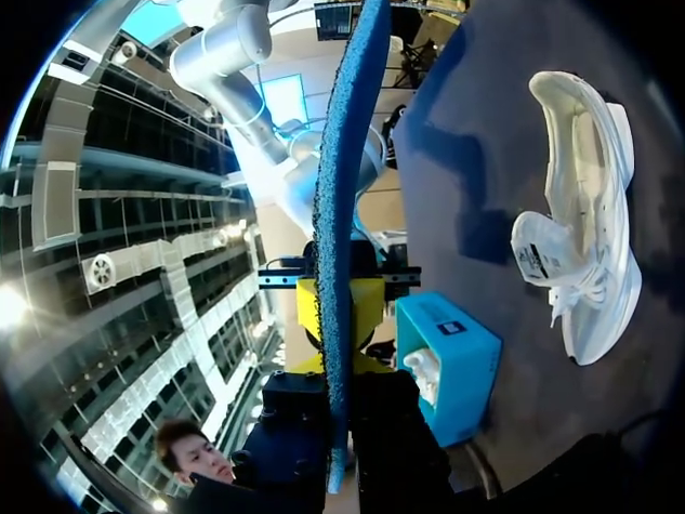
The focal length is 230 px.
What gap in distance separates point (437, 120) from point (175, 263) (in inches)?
193.55

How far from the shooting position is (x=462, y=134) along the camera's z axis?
39.4 centimetres

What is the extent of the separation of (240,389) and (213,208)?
503.1 centimetres

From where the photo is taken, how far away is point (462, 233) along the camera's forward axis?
1.601 feet

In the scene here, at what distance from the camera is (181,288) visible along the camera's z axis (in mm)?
3820

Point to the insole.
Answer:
(343,192)

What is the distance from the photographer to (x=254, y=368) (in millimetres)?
5938

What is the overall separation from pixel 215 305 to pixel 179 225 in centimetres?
210.0

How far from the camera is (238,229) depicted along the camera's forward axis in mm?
6238

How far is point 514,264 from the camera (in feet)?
1.01

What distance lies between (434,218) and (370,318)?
60.9 cm

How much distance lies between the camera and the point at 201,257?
492.6 cm

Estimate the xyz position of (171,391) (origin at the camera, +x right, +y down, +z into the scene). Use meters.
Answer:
(-3.494, 2.714, 3.078)

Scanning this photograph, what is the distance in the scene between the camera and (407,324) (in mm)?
710

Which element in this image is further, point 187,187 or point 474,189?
point 187,187

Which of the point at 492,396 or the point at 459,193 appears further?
the point at 459,193

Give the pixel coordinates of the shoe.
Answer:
(587, 223)

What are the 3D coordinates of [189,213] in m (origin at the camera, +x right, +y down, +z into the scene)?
(-3.686, -1.069, 4.590)

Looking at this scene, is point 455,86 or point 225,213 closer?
point 455,86
